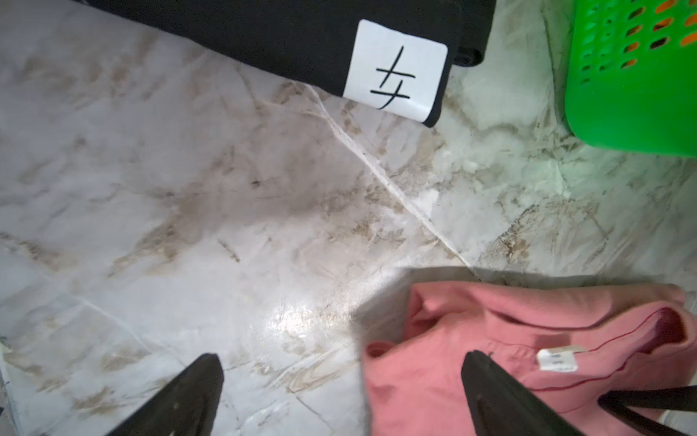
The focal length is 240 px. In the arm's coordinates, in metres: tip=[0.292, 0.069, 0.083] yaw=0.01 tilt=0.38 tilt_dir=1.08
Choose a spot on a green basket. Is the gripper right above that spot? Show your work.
Green basket: at (630, 103)
Where the gripper would land: (326, 288)
Gap right in the image ≈ 0.168 m
Gap up in the image ≈ 0.106 m
Image right, in the arm's axes = (cos(yaw), sin(yaw)) = (cos(0.01), sin(0.01)) = (1.000, 0.010)
Image up, in the arm's axes = (-sin(yaw), cos(yaw)) = (-0.010, 1.000)
Move = gap right × image right + gap up × image up = 0.168 × (1.000, 0.010) + 0.106 × (-0.010, 1.000) = (0.167, 0.108) m
Goal = tip + move = (0.292, 0.069) + (0.167, 0.108) = (0.459, 0.177) m
Length of the move = √(0.167² + 0.108²) = 0.199 m
Lined up (within 0.02 m)? 0.199 ≥ 0.02, so no
